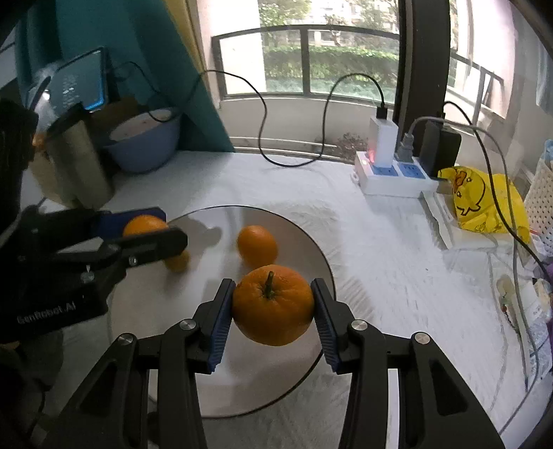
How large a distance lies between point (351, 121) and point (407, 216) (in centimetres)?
155.6

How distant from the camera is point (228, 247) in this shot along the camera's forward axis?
19.7cm

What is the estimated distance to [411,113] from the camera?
260 millimetres

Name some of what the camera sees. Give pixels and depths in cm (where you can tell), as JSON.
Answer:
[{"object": "white power strip", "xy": [392, 172], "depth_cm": 23.8}, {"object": "yellow bag", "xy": [483, 201]}, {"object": "steel cup", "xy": [81, 161]}]

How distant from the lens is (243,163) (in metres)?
0.323

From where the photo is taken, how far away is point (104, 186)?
0.266m

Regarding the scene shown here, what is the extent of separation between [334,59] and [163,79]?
5.114 feet

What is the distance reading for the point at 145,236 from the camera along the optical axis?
105mm

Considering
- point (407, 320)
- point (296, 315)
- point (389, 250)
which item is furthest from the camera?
point (389, 250)

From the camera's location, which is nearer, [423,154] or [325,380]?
[325,380]

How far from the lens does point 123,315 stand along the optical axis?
134 millimetres

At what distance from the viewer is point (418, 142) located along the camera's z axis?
268 mm

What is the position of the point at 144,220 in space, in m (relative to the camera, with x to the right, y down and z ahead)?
(-0.087, -0.003, 0.124)

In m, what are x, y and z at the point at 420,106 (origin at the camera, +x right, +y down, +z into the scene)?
(0.222, -0.182, 0.244)

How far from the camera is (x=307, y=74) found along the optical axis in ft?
4.596

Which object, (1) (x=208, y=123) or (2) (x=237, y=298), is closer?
(2) (x=237, y=298)

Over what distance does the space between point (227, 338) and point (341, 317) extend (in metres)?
0.095
